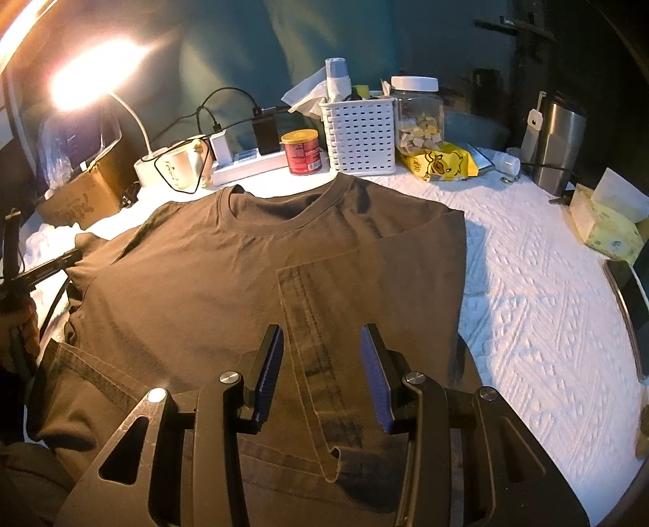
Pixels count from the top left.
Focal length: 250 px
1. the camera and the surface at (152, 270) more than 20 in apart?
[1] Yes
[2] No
2
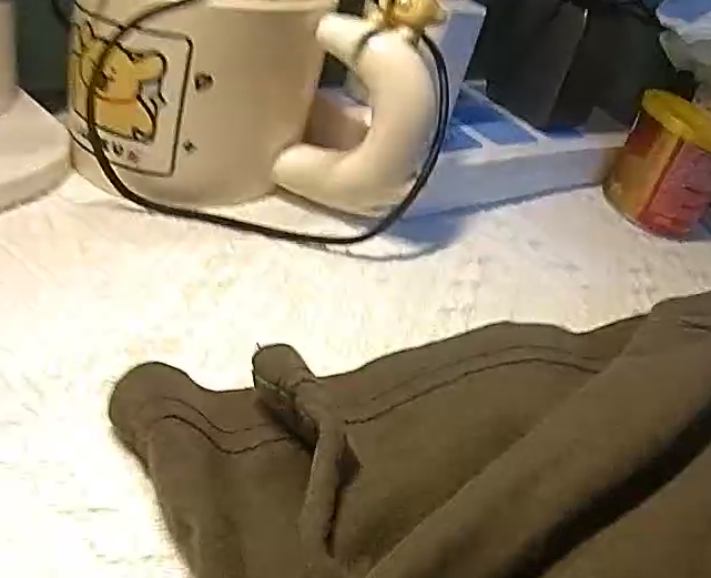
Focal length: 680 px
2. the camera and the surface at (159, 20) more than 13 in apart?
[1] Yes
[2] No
2
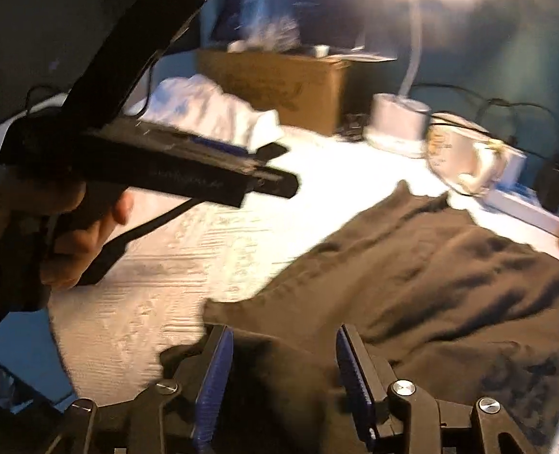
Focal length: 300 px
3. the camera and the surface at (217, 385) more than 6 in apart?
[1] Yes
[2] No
2
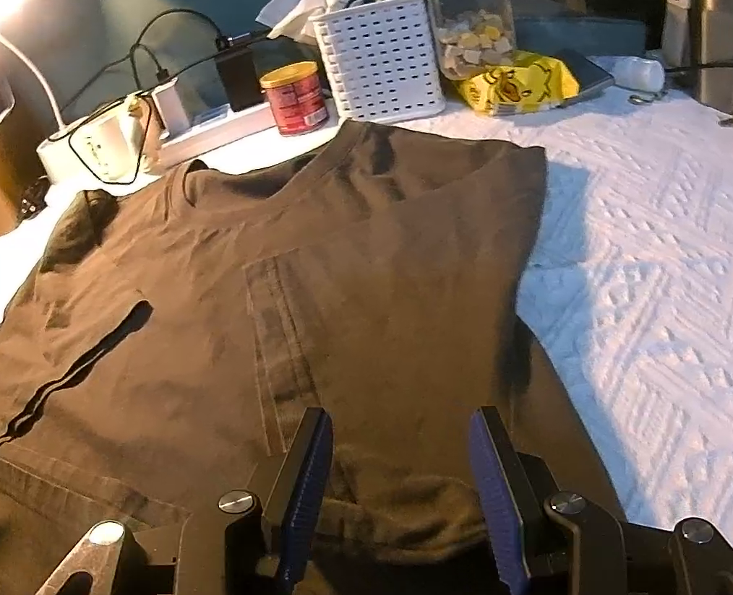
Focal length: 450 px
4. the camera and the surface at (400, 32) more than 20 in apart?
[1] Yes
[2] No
2
